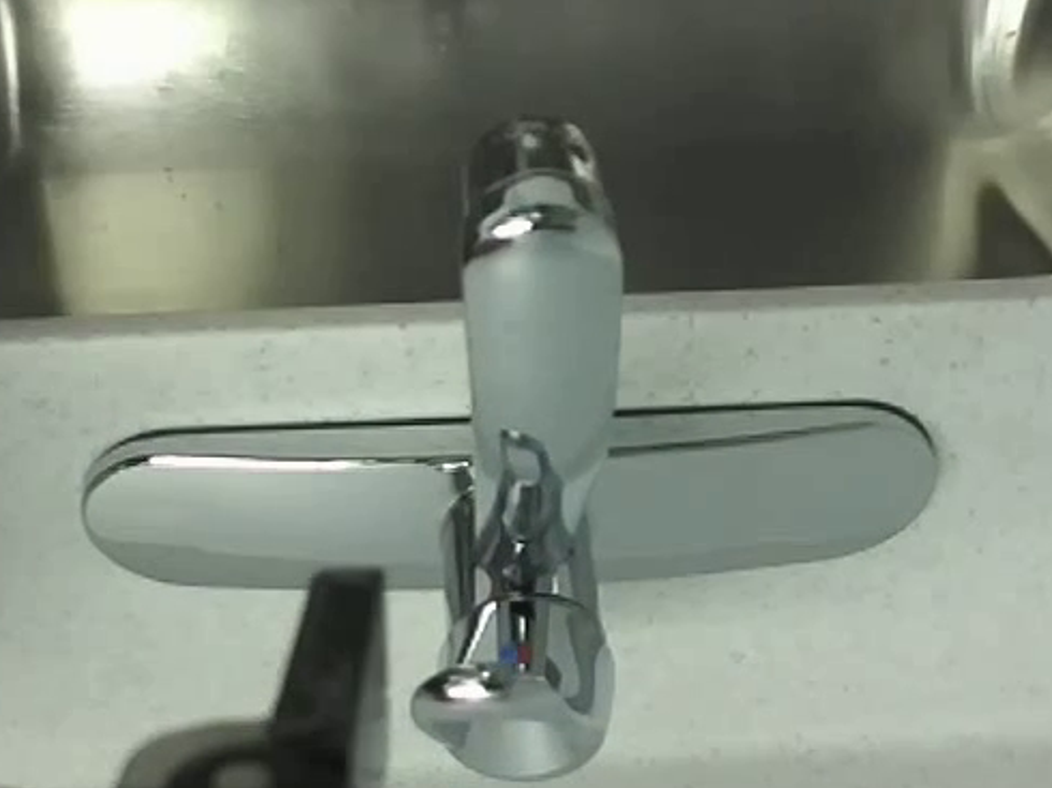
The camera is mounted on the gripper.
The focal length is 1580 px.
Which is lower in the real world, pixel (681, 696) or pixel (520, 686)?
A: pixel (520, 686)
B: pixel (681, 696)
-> B
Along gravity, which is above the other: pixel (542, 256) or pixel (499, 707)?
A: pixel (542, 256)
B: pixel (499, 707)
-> A
